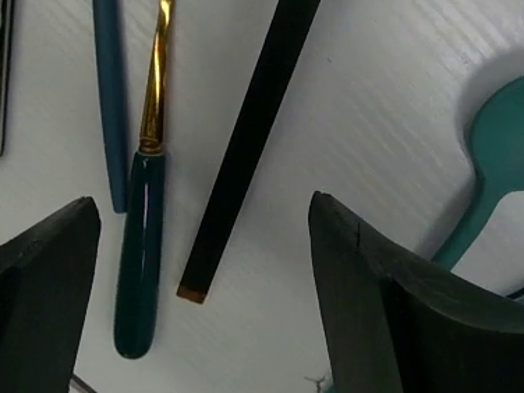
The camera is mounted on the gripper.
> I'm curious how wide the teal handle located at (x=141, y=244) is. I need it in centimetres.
1.3 cm
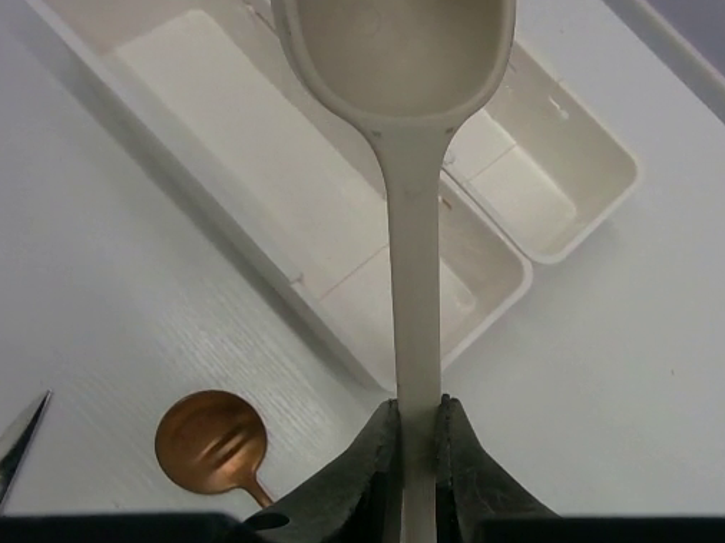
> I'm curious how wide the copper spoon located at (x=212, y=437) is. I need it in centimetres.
4.9 cm
